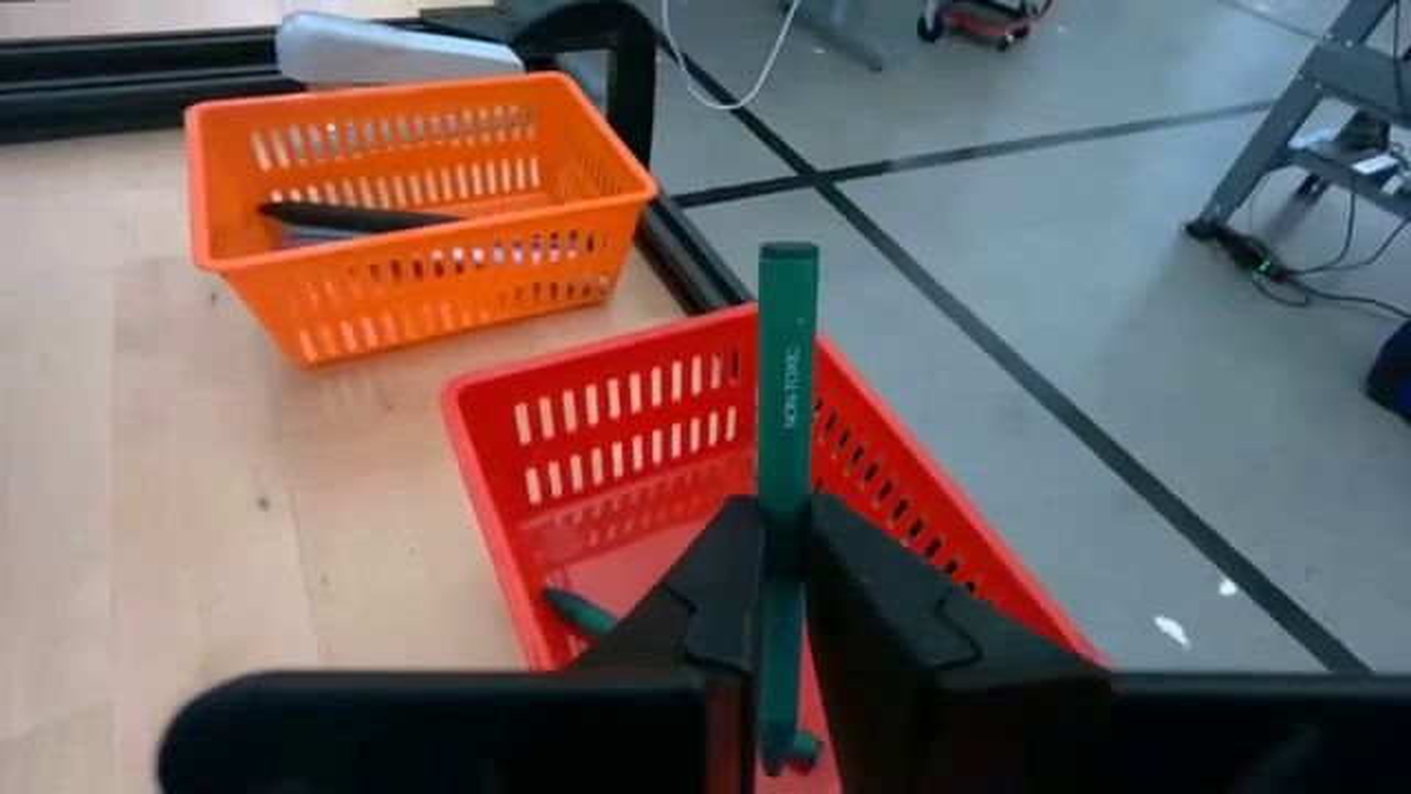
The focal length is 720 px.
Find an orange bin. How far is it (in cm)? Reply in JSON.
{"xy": [497, 153], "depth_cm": 33.5}
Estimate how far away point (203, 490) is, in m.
0.224
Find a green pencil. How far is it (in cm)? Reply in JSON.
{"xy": [785, 256], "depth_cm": 9.1}
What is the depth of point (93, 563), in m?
0.204
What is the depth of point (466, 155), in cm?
33.0
